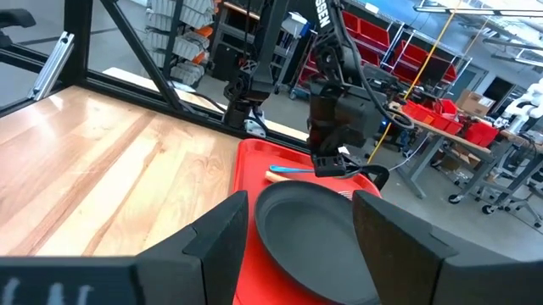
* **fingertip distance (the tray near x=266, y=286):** 26.4 cm
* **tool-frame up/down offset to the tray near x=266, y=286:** down by 21.2 cm
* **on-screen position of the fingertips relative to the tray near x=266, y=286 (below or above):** above
